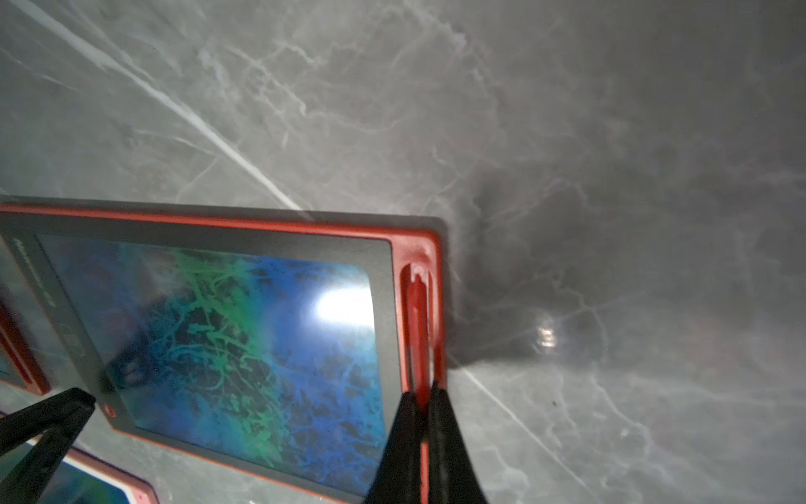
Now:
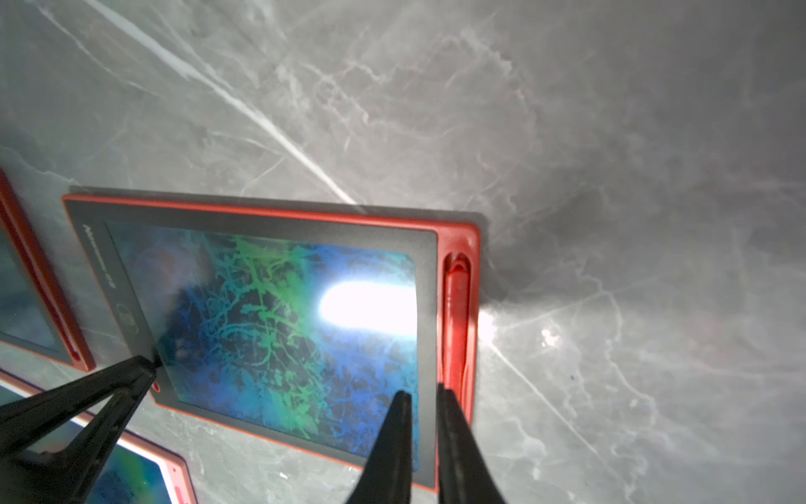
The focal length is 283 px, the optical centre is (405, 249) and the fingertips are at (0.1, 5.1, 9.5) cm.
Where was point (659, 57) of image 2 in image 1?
[641, 23]
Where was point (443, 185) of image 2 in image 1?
[396, 186]
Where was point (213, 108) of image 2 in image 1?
[135, 103]
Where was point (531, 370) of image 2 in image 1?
[507, 395]
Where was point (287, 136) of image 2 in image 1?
[219, 133]
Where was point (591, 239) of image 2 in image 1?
[569, 246]
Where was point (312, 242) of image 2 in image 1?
[255, 255]
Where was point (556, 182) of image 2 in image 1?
[525, 180]
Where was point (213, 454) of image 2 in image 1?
[179, 480]
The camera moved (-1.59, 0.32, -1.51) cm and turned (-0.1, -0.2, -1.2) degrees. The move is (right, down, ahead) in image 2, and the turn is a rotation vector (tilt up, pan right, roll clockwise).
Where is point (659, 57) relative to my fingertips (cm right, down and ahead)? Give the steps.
Same point in image 1: (641, 23)
Lens distortion: small
With the camera's turn undone = (641, 23) rotated by (0.1, 0.2, 1.2) degrees = (648, 27)
Shift in y = 27 - 57 = -30 px
Pixels from centre = 27 - 249 = -222 px
Depth = (focal length * move down - pixels from centre * move ahead) / shift = (283 * 0.32 - (-222) * (-1.51)) / (-30) = (90.56 - 335.22) / (-30) = -244.66 / (-30) = 8.2 cm
Right of the camera ≈ 7.4 cm
Down from the camera ≈ -5.2 cm
Offset = (right, down, depth) - fingertips = (7.4, -5.2, 8.2) - (0.1, 5.1, 9.5) = (7.3, -10.3, -1.3) cm
Between the fingers? no
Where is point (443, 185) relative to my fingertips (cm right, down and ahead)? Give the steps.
Same point in image 1: (396, 186)
Lens distortion: small
With the camera's turn undone = (396, 186) rotated by (0.1, 0.2, 1.2) degrees = (398, 185)
Shift in x = 398 - 443 = -45 px
Pixels from centre = 398 - 405 = -7 px
Depth = (focal length * move right - pixels from centre * move ahead) / shift = (283 * (-1.59) - (-7) * (-1.51)) / (-45) = (-449.97 - 10.57) / (-45) = -460.54 / (-45) = 10.2 cm
Right of the camera ≈ 1.4 cm
Down from the camera ≈ -2.1 cm
Offset = (right, down, depth) - fingertips = (1.4, -2.1, 10.2) - (0.1, 5.1, 9.5) = (1.3, -7.2, 0.7) cm
Between the fingers? no
